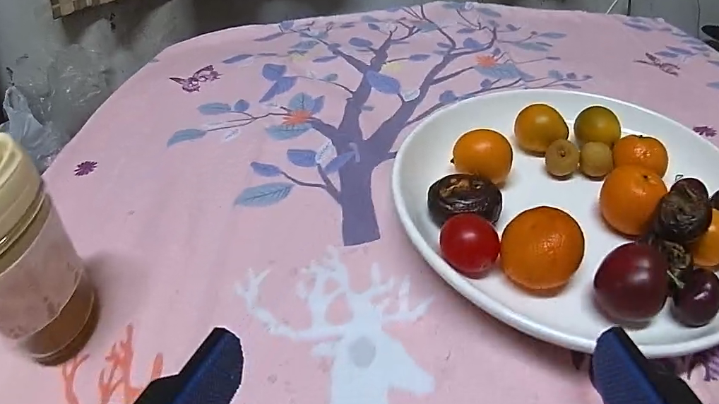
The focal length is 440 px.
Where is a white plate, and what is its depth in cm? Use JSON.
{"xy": [578, 310], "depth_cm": 20.9}
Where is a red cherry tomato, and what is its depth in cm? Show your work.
Position in the image: (467, 240)
Edges: (447, 221), (492, 266)
Size in pixels = sqrt((492 - 447)^2 + (266 - 221)^2) = 64 px
Physical size ≈ 3.2 cm
Depth = focal length * physical size / size in pixels = 440 * 3.2 / 64 = 22.0 cm
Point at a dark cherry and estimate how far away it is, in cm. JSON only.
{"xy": [633, 275], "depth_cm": 18.4}
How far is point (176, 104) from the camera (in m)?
0.418
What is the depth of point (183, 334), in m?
0.203
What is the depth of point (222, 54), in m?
0.532
